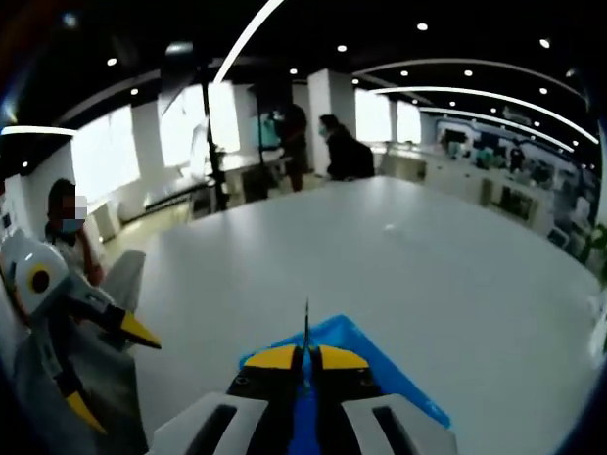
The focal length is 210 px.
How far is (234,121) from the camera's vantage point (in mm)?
3539

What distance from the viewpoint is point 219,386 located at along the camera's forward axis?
17.1 cm

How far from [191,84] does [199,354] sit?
14.390 feet

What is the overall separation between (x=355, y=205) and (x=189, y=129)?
12.692 feet

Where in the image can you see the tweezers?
(304, 328)

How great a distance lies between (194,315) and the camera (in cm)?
27.4

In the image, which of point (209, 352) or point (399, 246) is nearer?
point (209, 352)

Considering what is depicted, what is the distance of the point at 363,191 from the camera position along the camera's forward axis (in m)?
0.823

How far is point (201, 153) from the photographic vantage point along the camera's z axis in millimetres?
692

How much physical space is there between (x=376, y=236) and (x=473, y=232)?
0.326m

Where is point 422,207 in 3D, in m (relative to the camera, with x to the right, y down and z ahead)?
(0.410, -0.075, 0.633)

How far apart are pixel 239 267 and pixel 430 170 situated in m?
2.572

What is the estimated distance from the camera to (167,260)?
42.5 centimetres

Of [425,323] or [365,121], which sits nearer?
[425,323]

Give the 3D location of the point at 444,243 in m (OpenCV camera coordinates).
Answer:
(0.345, 0.031, 0.422)

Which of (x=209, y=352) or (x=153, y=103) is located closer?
(x=209, y=352)

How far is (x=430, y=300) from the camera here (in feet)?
0.886

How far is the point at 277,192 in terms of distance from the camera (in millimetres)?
2531

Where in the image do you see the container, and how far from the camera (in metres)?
(381, 370), 0.153 metres
